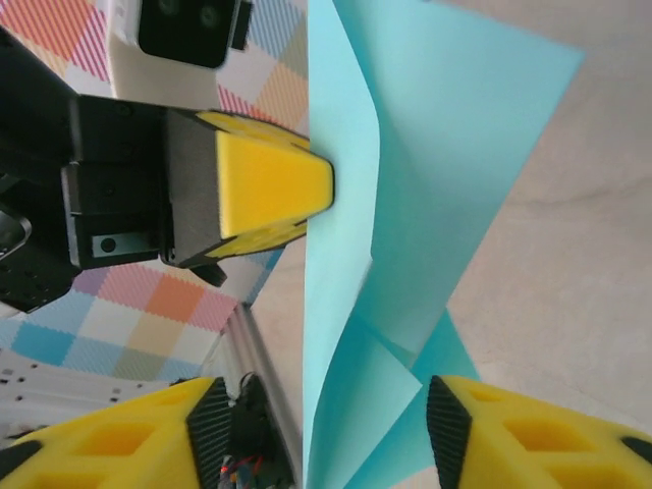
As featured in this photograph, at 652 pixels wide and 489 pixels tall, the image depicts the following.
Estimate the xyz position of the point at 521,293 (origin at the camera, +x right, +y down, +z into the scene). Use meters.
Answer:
(0.169, 0.041, 0.337)

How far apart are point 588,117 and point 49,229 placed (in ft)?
1.399

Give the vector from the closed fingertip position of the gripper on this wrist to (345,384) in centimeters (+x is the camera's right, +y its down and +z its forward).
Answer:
(0.7, 1.5, 5.0)

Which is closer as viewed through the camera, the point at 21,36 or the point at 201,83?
the point at 201,83

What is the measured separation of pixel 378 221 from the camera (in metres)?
0.127

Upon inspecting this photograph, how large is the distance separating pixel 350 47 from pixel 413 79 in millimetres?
23

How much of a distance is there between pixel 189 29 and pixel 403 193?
0.382 ft

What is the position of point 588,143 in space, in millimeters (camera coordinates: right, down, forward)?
(229, -88, 340)

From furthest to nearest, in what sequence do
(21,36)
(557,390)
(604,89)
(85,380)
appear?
(21,36), (85,380), (604,89), (557,390)

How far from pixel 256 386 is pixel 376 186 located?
0.567m

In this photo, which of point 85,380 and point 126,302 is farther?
point 126,302

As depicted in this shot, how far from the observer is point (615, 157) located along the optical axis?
0.317m

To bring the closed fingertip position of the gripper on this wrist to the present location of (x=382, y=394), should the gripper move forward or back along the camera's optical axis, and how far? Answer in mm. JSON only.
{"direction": "forward", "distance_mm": 45}

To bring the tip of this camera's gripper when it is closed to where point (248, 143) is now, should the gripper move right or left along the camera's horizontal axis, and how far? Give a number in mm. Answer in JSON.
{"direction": "left", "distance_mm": 25}

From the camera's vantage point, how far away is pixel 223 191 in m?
0.129

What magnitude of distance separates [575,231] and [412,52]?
277mm

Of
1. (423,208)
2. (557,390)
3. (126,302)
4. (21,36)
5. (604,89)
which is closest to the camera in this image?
(423,208)

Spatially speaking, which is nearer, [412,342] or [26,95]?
[412,342]

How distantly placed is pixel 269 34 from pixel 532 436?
28.18 inches

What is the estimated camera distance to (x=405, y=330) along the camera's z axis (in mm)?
133

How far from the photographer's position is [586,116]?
352mm

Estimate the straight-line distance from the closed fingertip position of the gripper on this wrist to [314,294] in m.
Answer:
0.054

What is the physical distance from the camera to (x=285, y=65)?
689 mm

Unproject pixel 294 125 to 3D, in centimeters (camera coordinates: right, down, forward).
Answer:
(-4.8, -22.1, 73.4)

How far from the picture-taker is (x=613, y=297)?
0.915 feet

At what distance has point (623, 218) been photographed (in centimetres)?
29.4

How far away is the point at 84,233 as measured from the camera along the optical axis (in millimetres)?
157
